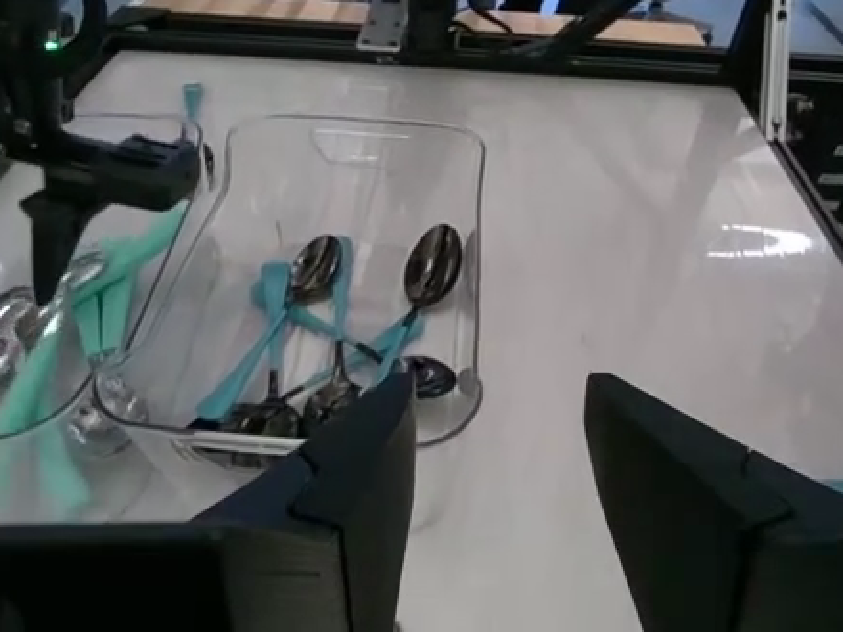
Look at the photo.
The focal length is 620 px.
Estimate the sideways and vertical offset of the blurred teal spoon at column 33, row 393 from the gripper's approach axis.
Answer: You'd move 25.2 centimeters left and 12.3 centimeters down.
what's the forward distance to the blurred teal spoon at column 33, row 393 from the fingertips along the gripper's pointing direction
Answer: About 22.0 centimeters, forward only.
